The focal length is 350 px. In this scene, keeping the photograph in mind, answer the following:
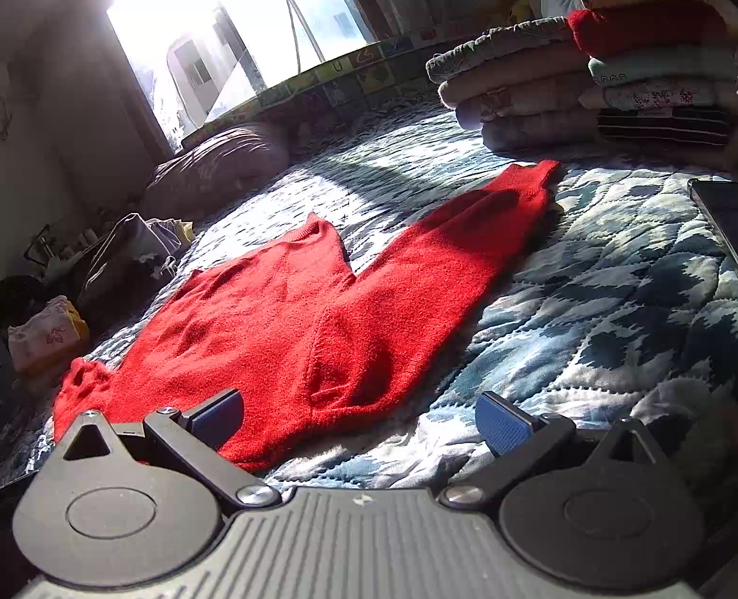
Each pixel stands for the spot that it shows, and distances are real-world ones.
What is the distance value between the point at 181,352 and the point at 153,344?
83 millimetres

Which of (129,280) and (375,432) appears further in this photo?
(129,280)

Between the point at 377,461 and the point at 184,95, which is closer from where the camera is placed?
the point at 377,461

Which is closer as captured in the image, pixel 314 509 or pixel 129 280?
pixel 314 509

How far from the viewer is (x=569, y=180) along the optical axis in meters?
0.29

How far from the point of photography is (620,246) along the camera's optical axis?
0.19 metres

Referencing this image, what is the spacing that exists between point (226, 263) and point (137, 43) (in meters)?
2.06

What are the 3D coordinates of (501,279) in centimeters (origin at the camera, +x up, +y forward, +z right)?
(1.3, 21.5, 8.4)

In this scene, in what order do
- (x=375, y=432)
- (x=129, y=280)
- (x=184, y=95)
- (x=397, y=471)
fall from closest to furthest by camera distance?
(x=397, y=471) < (x=375, y=432) < (x=129, y=280) < (x=184, y=95)

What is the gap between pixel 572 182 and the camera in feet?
0.94

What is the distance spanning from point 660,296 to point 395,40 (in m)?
1.82

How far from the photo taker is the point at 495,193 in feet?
0.96

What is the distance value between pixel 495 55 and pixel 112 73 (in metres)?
2.26

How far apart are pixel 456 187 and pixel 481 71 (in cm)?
20.1

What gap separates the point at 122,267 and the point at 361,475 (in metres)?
0.70

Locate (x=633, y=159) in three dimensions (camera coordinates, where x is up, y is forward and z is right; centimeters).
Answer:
(14.8, 27.5, 27.8)

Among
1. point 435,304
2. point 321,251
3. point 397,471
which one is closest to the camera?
point 397,471

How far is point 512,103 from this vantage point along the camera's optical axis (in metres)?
0.41

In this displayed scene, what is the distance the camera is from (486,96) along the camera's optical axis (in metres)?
0.43

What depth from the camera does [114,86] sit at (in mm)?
1447

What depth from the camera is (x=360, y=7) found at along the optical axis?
53.86 inches

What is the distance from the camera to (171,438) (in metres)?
0.07

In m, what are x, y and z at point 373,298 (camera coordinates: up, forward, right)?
(0.001, 0.241, 0.003)
